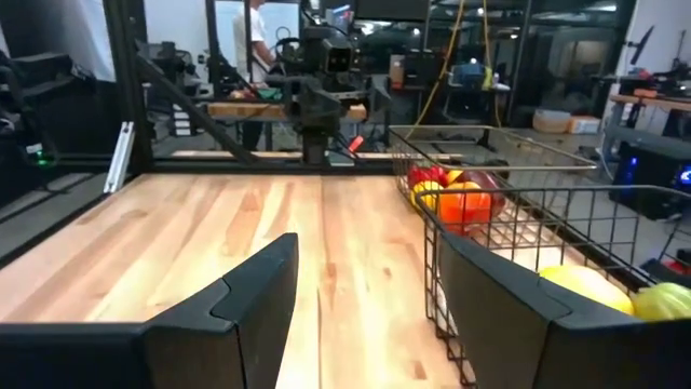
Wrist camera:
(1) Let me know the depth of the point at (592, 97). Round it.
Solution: 468 cm
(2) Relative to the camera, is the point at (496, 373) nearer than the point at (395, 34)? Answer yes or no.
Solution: yes
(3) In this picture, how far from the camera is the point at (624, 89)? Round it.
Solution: 349 cm
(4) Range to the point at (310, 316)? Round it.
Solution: 35 cm
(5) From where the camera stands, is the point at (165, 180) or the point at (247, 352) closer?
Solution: the point at (247, 352)
